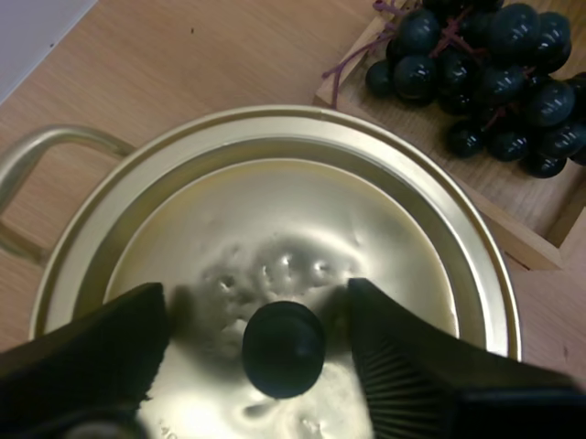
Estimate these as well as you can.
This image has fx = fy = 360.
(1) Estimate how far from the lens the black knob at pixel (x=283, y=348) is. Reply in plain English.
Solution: Looks like 97 mm.
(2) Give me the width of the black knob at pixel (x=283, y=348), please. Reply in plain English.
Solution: Somewhere near 24 mm.
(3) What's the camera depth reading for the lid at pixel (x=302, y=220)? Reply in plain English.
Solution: Estimated at 131 mm.
